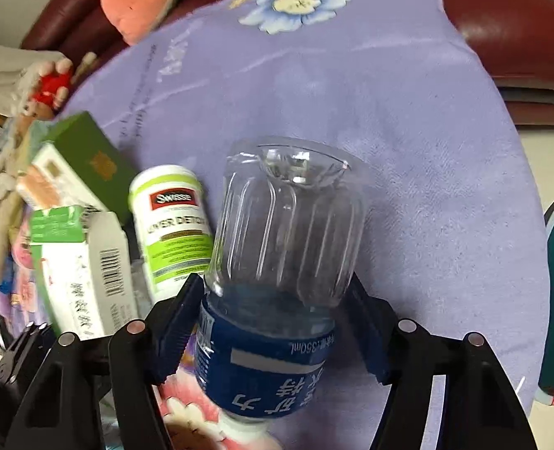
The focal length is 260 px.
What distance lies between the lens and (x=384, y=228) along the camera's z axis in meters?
0.140

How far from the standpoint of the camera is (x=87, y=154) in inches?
6.25

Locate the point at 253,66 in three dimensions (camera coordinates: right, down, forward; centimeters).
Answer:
(-2.3, -15.3, 21.1)

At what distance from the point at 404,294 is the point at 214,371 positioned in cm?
10.6

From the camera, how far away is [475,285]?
112mm

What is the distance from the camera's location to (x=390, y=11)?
172mm

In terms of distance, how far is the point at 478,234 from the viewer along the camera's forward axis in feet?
0.384

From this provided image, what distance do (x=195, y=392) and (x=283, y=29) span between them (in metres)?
0.346

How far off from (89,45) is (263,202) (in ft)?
3.924

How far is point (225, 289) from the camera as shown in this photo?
0.092 meters

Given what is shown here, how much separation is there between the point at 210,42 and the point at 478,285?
1.178ft

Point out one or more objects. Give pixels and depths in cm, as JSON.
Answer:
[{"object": "purple tablecloth", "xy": [318, 91], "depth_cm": 17.7}, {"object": "blue-labelled plastic bottle", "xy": [276, 277], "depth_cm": 8.5}]

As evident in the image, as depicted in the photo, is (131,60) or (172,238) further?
(131,60)

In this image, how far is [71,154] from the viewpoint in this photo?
0.143 metres

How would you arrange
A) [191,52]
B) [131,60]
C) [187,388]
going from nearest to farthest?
[187,388] < [191,52] < [131,60]

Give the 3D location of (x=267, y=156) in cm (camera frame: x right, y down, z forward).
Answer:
(-0.3, -2.5, 9.1)

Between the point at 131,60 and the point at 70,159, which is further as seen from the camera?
the point at 131,60

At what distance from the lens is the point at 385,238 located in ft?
0.456
